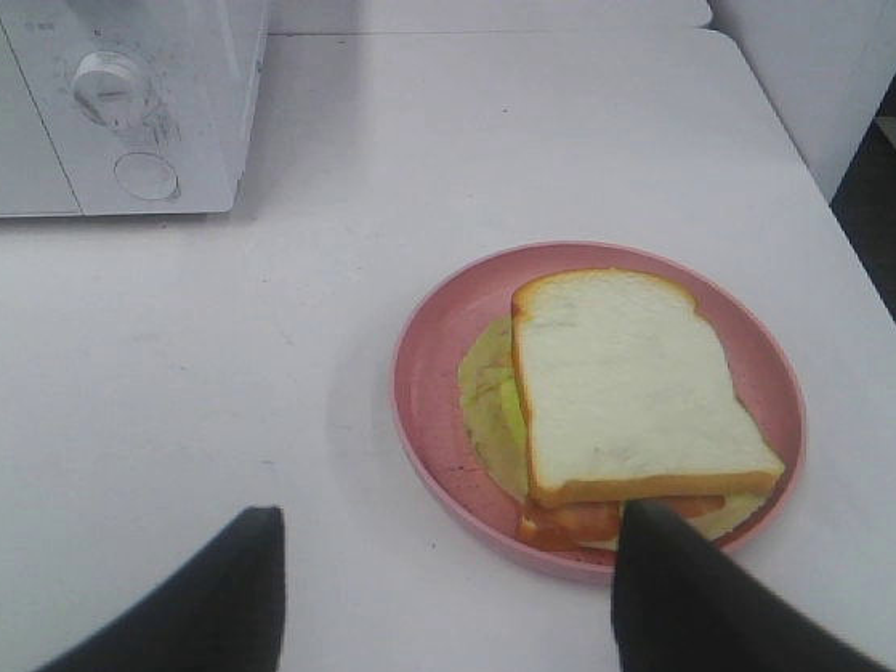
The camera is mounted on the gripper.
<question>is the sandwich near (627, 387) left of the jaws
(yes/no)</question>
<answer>no</answer>
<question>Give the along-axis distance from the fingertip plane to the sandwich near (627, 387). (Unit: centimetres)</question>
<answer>About 24.3 centimetres, forward only.</answer>
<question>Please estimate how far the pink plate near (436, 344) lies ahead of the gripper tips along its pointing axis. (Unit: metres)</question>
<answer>About 0.316 metres.</answer>
